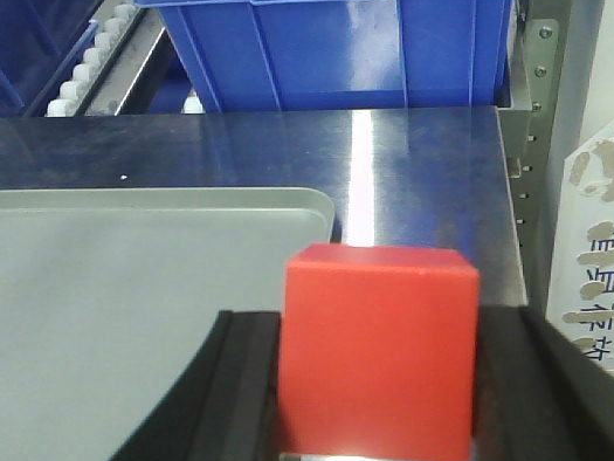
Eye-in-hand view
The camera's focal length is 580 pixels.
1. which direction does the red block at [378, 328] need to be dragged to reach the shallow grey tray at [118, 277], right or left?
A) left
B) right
A) left
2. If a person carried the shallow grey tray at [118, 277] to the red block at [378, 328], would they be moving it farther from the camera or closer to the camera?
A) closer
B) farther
A) closer
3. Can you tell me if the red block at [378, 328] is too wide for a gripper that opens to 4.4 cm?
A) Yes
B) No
B) No
